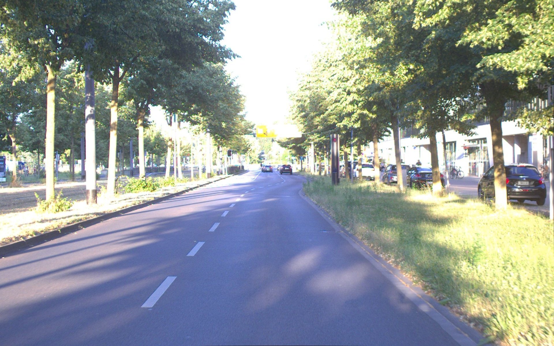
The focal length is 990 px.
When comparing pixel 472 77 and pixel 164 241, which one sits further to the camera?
pixel 472 77

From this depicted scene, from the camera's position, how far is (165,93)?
46.4 m

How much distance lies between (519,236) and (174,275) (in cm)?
811

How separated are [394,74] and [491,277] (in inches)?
532

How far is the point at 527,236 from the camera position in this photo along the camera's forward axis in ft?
60.6

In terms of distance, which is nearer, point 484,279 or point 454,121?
point 484,279

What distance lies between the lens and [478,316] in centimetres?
913

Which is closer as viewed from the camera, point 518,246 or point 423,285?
point 423,285

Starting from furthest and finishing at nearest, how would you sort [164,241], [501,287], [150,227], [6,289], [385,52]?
[385,52] → [150,227] → [164,241] → [6,289] → [501,287]

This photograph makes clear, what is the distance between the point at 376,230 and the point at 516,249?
4.53 metres

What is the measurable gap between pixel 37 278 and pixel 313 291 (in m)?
3.67

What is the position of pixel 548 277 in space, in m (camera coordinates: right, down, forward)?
(3.10, 1.22, 11.21)

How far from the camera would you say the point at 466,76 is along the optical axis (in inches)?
934

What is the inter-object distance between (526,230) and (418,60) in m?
5.66

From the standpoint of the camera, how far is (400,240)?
1683 cm

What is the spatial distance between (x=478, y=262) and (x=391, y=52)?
43.8 feet

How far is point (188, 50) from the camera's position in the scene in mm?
36602

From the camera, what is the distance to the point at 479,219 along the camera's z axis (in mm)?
23806

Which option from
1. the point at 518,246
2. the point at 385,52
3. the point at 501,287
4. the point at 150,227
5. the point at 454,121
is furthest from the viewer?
the point at 454,121

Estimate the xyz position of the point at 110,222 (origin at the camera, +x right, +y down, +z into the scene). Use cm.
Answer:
(-394, 125, 2372)

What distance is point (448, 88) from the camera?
27.4 m

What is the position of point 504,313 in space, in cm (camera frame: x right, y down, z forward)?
(197, 123, 848)

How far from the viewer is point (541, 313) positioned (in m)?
8.44
